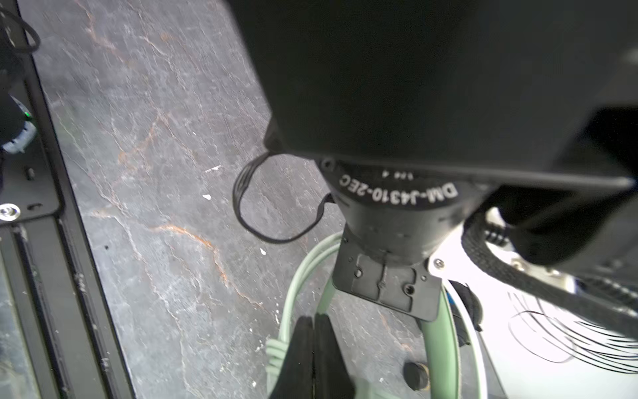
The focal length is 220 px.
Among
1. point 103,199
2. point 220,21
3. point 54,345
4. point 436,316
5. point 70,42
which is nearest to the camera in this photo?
point 436,316

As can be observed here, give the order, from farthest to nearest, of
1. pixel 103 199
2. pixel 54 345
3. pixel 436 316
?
1. pixel 103 199
2. pixel 54 345
3. pixel 436 316

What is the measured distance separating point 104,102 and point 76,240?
17.1cm

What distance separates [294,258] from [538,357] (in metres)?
0.708

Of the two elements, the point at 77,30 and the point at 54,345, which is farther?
the point at 77,30

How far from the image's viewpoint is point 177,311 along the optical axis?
282mm

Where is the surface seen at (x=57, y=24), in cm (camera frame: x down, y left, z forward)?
(-21.3, 33.3, 29.2)

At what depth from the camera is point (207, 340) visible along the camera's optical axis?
29.1 cm

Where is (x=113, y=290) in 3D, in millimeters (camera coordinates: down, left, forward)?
(99, 228, 255)

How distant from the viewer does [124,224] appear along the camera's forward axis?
27.6 centimetres

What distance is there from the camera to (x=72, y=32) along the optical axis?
0.979 feet

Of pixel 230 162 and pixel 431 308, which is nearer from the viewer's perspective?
pixel 431 308

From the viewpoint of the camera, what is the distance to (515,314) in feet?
1.949

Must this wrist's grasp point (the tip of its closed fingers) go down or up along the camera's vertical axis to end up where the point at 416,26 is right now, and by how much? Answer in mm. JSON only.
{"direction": "up", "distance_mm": 69}

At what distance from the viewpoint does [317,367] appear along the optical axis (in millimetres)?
66

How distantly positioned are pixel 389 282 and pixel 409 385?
1.418 feet

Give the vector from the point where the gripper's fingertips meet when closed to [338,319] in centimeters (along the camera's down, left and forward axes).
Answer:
(15.4, -5.0, 30.8)

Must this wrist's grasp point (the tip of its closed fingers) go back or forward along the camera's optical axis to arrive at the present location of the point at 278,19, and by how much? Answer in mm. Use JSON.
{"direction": "back", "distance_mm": 65}

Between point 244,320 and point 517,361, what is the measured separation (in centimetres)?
76.9

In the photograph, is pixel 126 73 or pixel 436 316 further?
pixel 126 73

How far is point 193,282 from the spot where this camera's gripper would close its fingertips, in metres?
0.264

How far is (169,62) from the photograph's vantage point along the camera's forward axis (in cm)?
35.9

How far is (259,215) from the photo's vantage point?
0.373 metres

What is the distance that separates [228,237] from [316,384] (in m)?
0.303

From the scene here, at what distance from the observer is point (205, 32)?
1.342 ft

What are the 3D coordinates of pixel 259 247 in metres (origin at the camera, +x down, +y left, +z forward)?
(0.075, 0.084, 0.359)

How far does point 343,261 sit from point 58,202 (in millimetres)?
318
